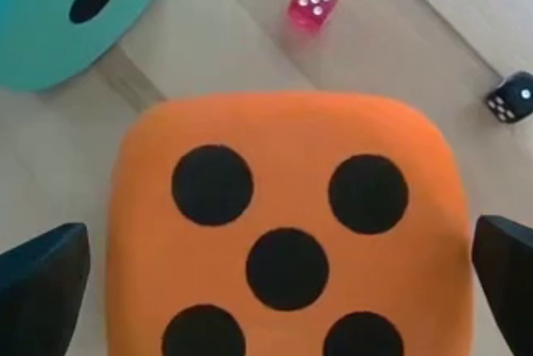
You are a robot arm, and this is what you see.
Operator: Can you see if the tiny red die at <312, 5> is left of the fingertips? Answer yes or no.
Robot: no
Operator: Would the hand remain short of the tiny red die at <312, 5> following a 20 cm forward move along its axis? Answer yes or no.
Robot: no
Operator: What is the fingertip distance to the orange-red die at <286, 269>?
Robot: 0.004 m
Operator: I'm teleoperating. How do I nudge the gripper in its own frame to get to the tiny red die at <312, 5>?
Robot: right 0.013 m, up 0.041 m, forward 0.097 m
